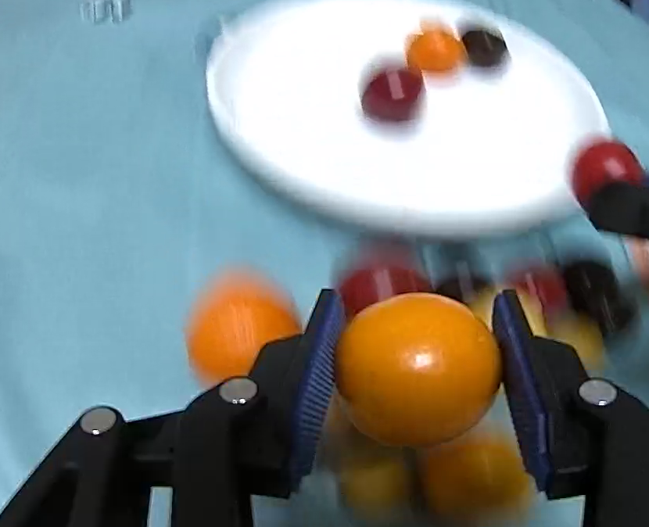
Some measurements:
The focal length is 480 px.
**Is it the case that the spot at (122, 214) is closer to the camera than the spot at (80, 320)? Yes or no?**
no

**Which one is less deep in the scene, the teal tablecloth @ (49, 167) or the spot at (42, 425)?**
the spot at (42, 425)

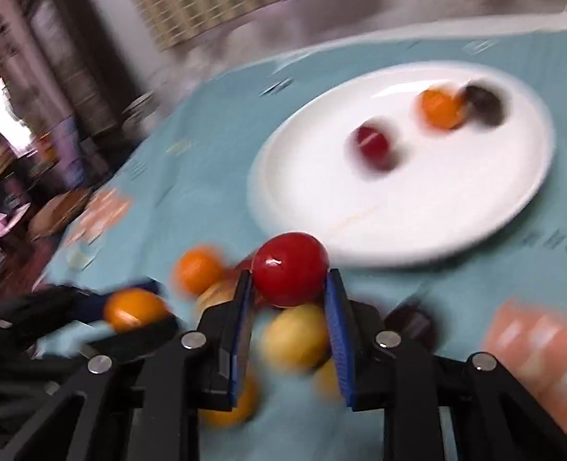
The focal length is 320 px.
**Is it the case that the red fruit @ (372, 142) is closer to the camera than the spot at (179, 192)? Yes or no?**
yes

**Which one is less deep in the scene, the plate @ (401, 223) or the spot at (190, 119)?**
the plate @ (401, 223)

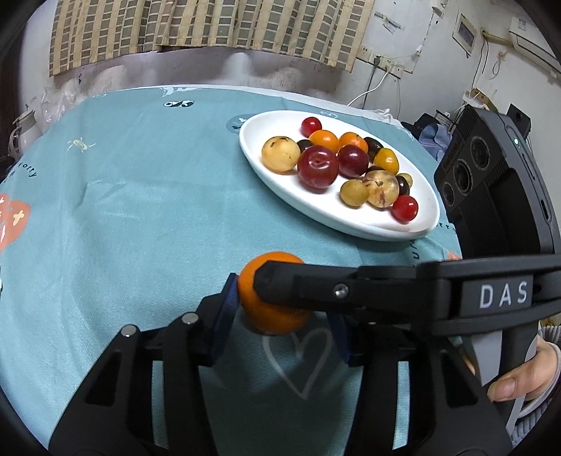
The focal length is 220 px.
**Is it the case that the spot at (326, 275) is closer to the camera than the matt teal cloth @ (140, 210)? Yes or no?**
yes

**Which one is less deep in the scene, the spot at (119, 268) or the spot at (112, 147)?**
the spot at (119, 268)

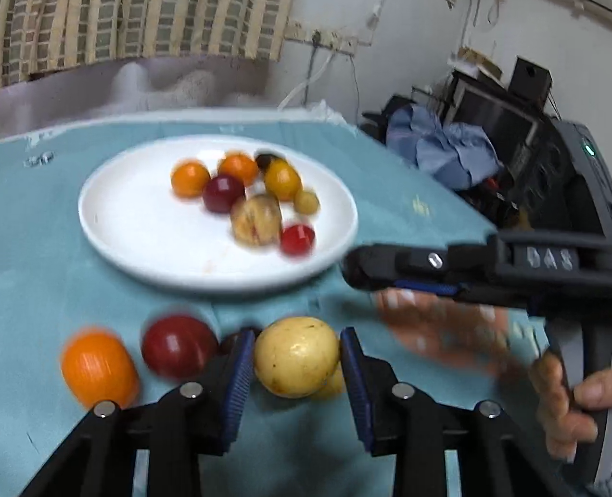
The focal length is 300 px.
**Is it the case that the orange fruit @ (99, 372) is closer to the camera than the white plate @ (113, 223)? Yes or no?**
yes

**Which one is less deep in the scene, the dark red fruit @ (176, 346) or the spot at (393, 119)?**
the dark red fruit @ (176, 346)

